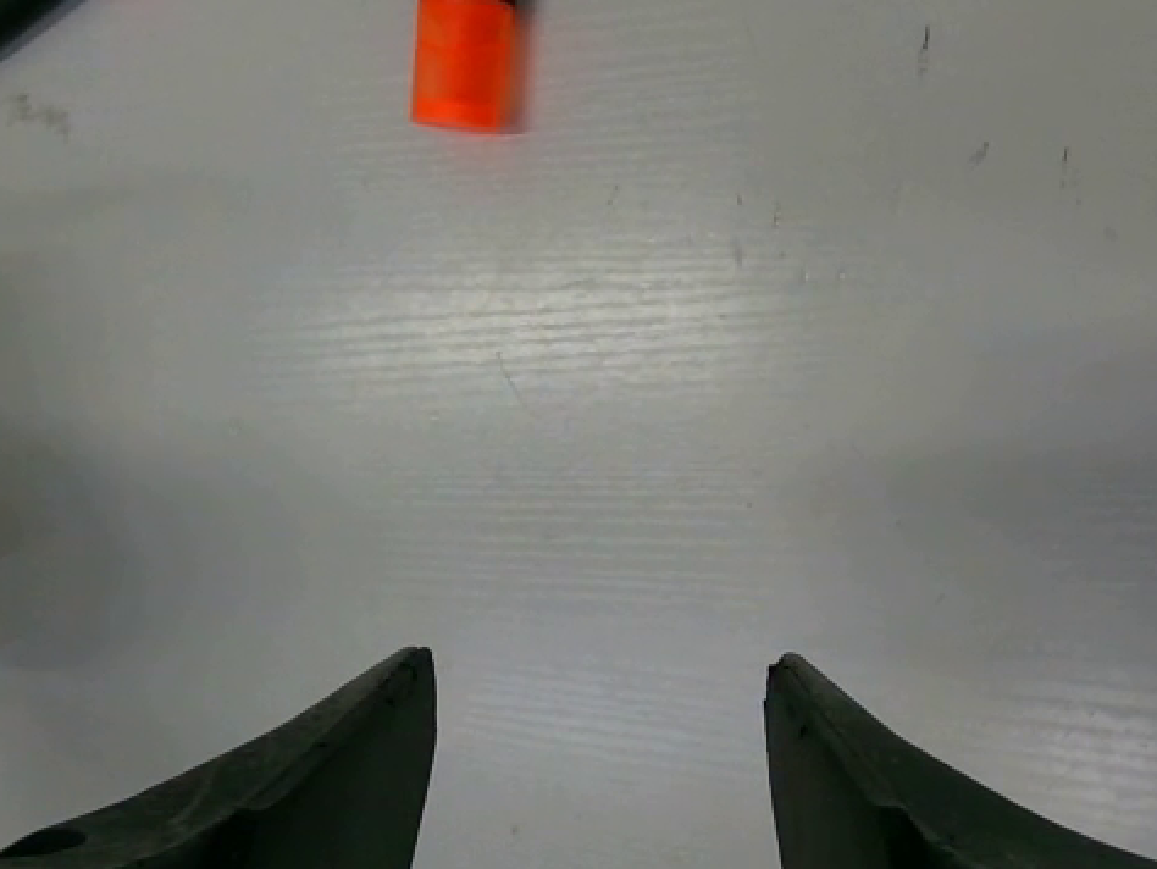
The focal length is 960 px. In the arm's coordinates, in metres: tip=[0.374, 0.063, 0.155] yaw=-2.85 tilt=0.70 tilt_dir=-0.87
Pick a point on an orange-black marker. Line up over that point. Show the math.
Orange-black marker: at (462, 62)
Spot straight below the gripper: (771, 509)
Gap right in the picture: about -0.083 m
Gap up in the picture: about 0.121 m
Picture right, in the arm's axes = (cos(yaw), sin(yaw)) = (cos(-2.85), sin(-2.85)) = (-0.958, -0.287)
Picture up, in the arm's axes = (-sin(yaw), cos(yaw)) = (0.287, -0.958)
Move = gap right * picture right + gap up * picture up = -0.083 * (-0.958, -0.287) + 0.121 * (0.287, -0.958) = (0.114, -0.092) m
Goal = tip + move = (0.374, 0.063) + (0.114, -0.092) = (0.488, -0.029) m
Length of the move = sqrt(0.114^2 + (-0.092)^2) = 0.146 m
Lined up to begin with (within 0.02 m)? 0.146 >= 0.02, so no
